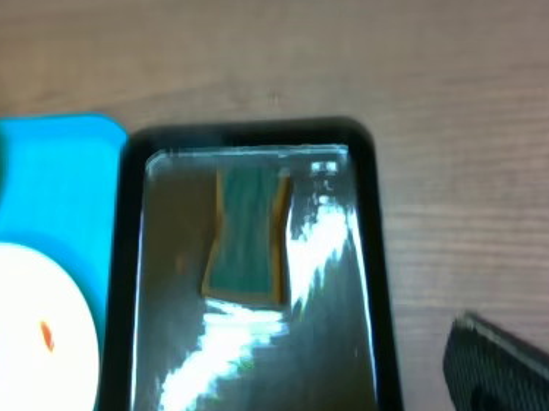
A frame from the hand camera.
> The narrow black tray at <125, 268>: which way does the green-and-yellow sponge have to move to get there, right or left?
left
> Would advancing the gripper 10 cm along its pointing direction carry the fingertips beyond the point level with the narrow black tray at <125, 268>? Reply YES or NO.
NO.
